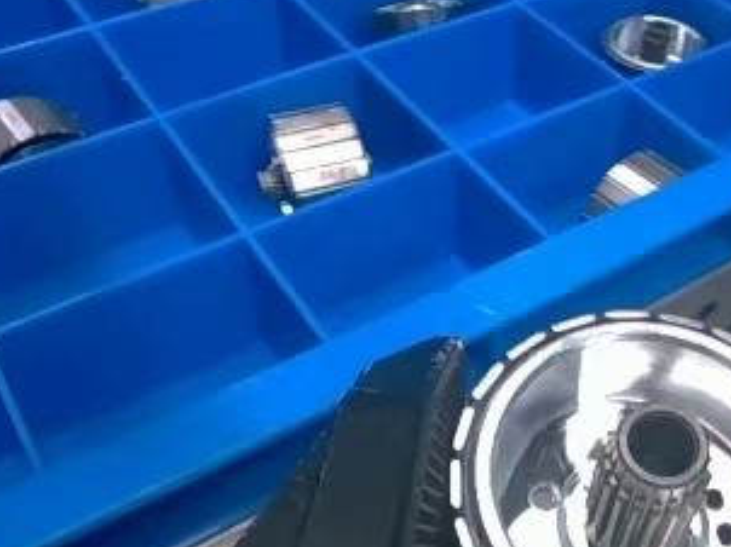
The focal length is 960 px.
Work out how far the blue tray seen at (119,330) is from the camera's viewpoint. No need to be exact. 22 centimetres
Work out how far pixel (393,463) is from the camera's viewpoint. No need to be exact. 8 centimetres
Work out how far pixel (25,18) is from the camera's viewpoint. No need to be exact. 33 centimetres
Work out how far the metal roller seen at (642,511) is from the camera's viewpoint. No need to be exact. 8 centimetres
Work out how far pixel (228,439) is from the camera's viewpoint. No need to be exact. 17 centimetres
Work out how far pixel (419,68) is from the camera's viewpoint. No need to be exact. 29 centimetres
